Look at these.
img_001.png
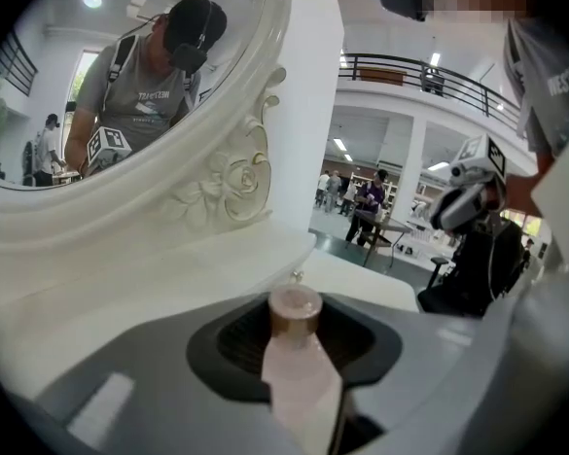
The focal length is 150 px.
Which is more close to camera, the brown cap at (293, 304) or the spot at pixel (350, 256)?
The brown cap at (293, 304)

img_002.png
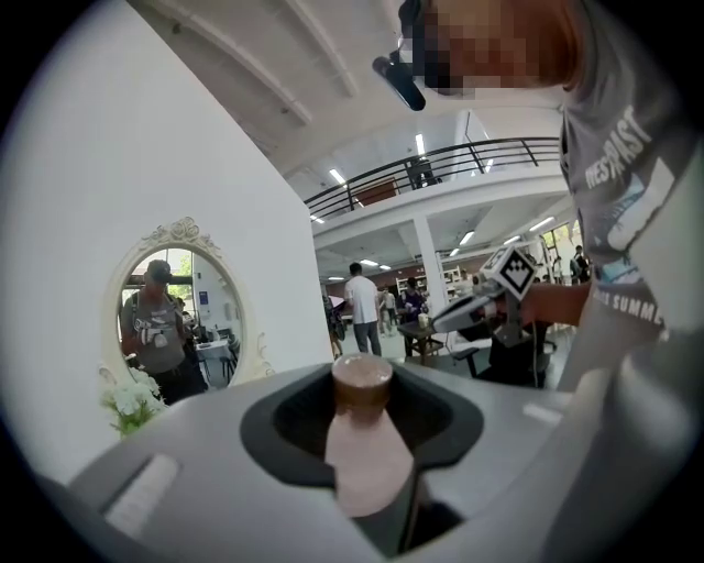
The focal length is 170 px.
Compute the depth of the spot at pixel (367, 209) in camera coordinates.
About 112.0 in

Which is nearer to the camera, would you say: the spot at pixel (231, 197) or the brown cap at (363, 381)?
The brown cap at (363, 381)

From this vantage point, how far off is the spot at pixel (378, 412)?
About 3.7 in

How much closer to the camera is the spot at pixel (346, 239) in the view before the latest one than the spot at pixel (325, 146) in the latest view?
26.1 in

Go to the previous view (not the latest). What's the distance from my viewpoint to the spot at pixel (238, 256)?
About 8.0 in

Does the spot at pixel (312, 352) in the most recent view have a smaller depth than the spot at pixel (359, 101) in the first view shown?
Yes

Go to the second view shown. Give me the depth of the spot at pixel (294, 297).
About 38.3 in

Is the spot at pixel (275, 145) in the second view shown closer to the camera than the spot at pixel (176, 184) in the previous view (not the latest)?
No

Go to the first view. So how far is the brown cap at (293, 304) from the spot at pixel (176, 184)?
About 6.8 in

